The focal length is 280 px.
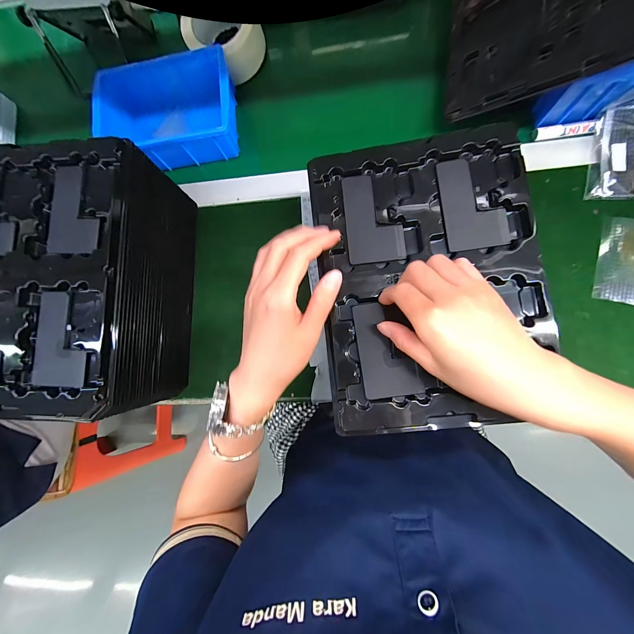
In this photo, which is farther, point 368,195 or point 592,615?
point 368,195

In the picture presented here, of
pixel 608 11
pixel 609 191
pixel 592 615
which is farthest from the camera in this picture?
pixel 609 191

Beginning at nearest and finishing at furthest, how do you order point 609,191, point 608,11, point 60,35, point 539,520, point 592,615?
point 592,615
point 539,520
point 608,11
point 609,191
point 60,35

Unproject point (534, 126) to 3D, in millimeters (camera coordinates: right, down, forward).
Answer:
(291, -256, 371)

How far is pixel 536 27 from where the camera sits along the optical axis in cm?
31.0

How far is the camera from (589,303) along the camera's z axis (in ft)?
1.140

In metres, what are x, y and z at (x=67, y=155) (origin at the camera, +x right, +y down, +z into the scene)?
(-0.265, -0.172, 0.294)

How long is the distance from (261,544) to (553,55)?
1.856 feet

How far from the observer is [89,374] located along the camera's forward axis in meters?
0.276

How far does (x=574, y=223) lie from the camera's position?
0.359 meters

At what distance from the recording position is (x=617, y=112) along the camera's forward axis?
33.9 cm

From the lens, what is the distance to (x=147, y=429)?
1.228 meters

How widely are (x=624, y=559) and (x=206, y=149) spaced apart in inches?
24.10

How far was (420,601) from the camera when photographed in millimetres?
166

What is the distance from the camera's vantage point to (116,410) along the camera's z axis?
0.282 metres

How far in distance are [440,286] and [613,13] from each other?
13.23 inches

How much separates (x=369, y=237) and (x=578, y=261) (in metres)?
0.289

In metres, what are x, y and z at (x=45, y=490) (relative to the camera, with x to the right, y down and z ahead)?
(-0.635, 0.408, 0.647)

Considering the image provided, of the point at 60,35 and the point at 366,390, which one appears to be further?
the point at 60,35

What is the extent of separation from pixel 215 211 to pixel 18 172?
21.4 centimetres

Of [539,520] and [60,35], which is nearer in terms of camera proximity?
[539,520]

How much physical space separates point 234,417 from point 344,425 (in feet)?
0.347

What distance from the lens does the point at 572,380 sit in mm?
204
